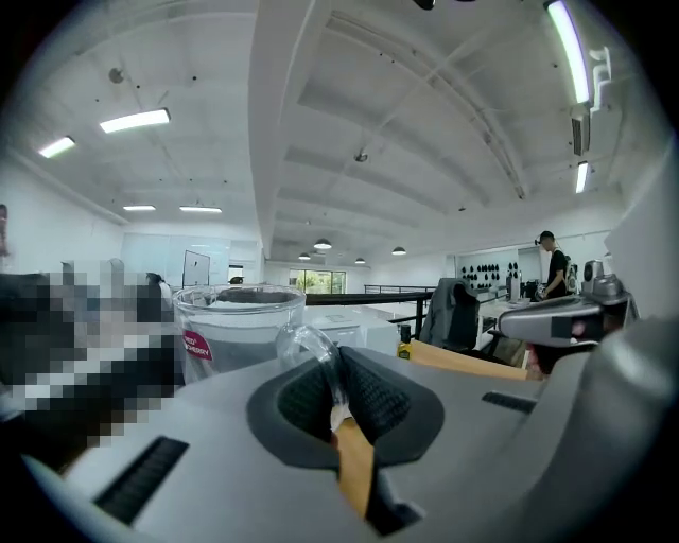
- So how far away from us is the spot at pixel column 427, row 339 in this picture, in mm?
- Approximately 1392 mm.
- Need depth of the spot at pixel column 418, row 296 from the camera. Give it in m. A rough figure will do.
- 1.48 m, roughly.
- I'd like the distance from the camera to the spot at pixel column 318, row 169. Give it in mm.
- The spot at pixel column 318, row 169 sits about 3567 mm away.
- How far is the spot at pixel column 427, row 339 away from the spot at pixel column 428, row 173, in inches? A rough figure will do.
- Looks like 159 in.
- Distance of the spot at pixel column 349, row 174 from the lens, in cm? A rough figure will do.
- Depth: 379 cm.
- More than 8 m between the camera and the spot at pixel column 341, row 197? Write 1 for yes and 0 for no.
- 0
